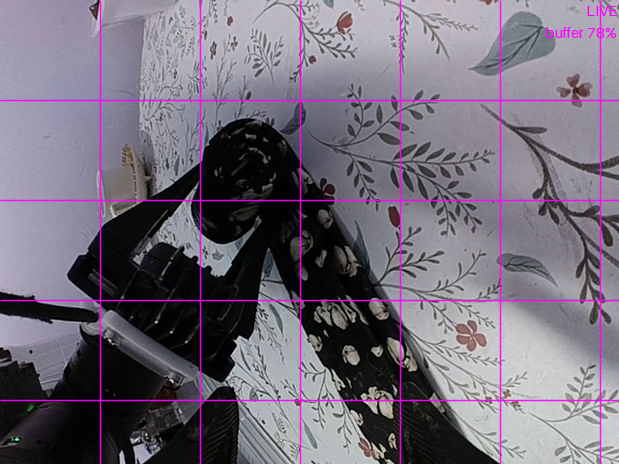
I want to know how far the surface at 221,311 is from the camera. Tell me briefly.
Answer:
The surface at 221,311 is at a depth of 159 millimetres.
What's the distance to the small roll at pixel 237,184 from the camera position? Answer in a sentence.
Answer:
The distance from the camera to the small roll at pixel 237,184 is 177 millimetres.
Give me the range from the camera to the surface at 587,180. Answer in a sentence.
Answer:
The surface at 587,180 has a depth from the camera of 79 millimetres.
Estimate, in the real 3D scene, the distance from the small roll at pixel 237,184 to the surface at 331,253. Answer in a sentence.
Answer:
In the real scene, the small roll at pixel 237,184 and the surface at 331,253 are separated by 64 millimetres, point to point.
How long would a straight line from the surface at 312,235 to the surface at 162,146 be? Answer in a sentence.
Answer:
The distance of the surface at 312,235 from the surface at 162,146 is about 368 millimetres.
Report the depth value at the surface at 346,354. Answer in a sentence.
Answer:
The estimated depth of the surface at 346,354 from the camera is 175 millimetres.
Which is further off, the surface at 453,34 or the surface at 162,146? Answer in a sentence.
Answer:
Of the pair the surface at 453,34 and the surface at 162,146, the one farther out is the surface at 162,146.
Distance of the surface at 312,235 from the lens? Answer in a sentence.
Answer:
From the lens, the surface at 312,235 is about 177 millimetres away.
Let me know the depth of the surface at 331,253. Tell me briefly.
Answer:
The surface at 331,253 sits 176 millimetres from the camera.
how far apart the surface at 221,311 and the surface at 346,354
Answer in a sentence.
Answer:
The 3D distance between the surface at 221,311 and the surface at 346,354 comes to 73 millimetres.
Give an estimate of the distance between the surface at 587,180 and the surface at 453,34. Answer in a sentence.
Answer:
The distance from the surface at 587,180 to the surface at 453,34 is 74 millimetres.
